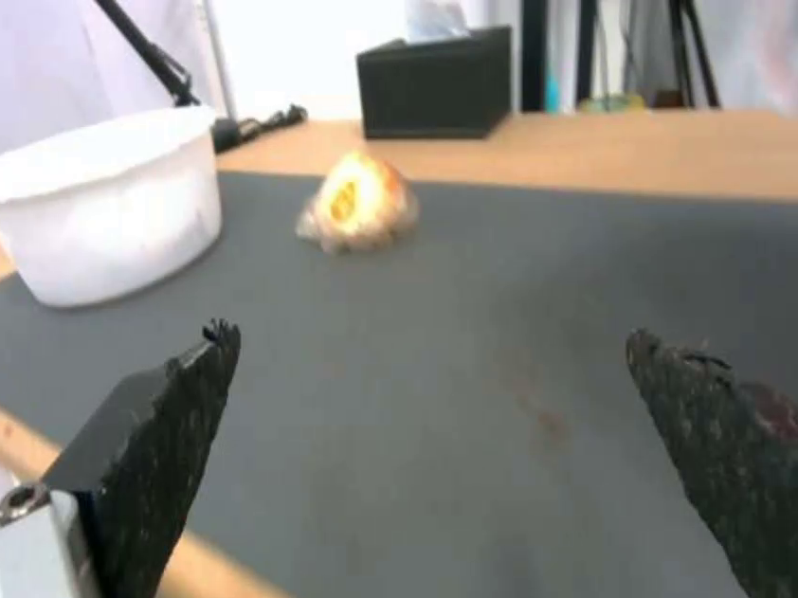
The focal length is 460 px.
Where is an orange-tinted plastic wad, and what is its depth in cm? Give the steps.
Position in the image: (358, 203)
Edge pixels: (322, 184), (394, 234)
Size in pixels = √((394 − 322)² + (234 − 184)²) = 88 px
Physical size ≈ 7.7 cm
Depth = focal length × physical size / size in pixels = 460 × 7.7 / 88 = 40.2 cm
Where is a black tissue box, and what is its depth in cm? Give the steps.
Position in the image: (435, 70)
Edge pixels: (356, 69), (512, 69)
Size in pixels = 512 − 356 = 156 px
Physical size ≈ 22.9 cm
Depth = focal length × physical size / size in pixels = 460 × 22.9 / 156 = 67.5 cm
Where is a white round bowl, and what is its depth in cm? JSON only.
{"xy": [102, 203], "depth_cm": 38.4}
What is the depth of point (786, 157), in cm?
43.6
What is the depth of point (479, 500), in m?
0.221
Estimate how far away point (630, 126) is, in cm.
58.5
